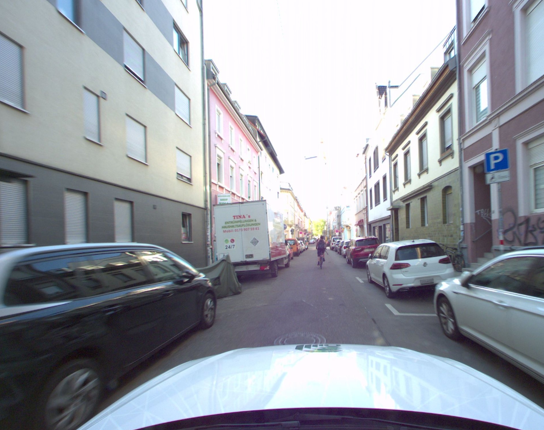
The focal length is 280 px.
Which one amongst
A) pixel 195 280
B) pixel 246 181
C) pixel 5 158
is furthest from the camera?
pixel 246 181

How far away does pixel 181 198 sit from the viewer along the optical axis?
13.7 m

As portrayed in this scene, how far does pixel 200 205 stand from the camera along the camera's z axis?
1563cm

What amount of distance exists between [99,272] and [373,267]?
7.39 metres

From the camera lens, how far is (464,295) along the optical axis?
3.29 meters

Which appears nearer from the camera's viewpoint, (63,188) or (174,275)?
(174,275)

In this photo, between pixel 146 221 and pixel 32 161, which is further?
pixel 146 221

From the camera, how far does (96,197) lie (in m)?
8.73

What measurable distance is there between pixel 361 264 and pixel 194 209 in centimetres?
996

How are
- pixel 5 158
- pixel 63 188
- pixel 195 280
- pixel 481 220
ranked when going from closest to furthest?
pixel 195 280
pixel 5 158
pixel 63 188
pixel 481 220

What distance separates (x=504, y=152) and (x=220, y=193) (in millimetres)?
15198

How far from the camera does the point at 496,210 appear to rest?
306 inches

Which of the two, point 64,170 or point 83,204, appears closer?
point 64,170

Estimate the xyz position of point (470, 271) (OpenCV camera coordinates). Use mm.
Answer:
(2507, 699, 3125)

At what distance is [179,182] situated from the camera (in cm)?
1357

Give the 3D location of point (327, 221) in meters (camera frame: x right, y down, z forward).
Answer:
(13.85, 1.70, 66.51)

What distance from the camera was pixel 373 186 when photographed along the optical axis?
27175 mm

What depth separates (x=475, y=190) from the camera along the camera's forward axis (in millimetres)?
9477

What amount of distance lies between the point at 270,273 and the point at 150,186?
5.62 metres

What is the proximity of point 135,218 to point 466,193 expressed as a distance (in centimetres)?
1199

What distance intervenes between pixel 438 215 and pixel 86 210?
43.6 ft

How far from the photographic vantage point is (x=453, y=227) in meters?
10.6

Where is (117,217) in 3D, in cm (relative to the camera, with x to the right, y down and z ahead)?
(-476, 14, 965)
